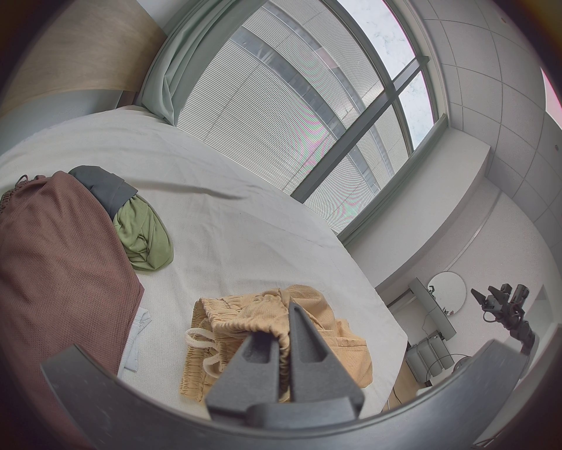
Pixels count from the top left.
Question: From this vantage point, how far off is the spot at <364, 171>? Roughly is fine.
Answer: I'd estimate 1573 millimetres.

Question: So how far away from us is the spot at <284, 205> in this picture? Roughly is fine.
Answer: Estimated at 1006 millimetres.

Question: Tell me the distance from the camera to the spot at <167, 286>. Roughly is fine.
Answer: The spot at <167, 286> sits about 200 millimetres away.

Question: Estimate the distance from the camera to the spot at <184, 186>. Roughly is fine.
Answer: The camera is 405 millimetres from the spot at <184, 186>.

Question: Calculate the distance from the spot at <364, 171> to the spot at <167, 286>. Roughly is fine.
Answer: About 1939 millimetres apart.

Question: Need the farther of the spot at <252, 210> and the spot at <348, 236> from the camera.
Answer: The spot at <348, 236> sits farther back.

